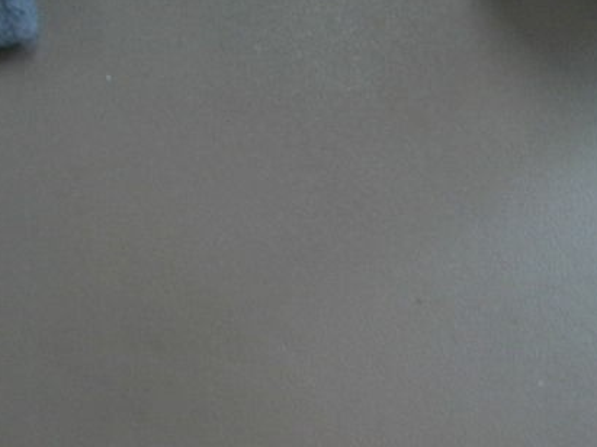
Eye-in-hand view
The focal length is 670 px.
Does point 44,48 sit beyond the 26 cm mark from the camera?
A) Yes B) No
B)
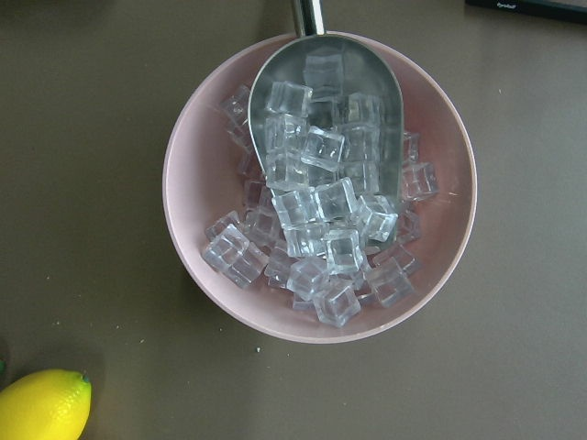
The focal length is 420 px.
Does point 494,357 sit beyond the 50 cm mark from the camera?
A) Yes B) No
B)
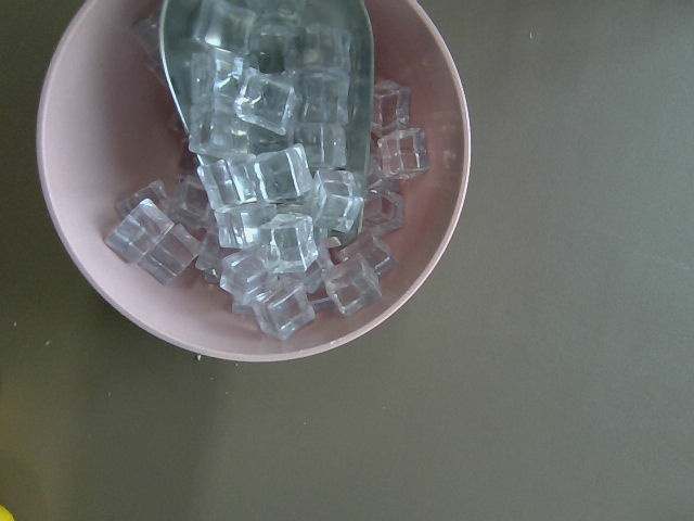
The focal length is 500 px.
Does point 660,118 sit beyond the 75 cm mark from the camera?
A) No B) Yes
A)
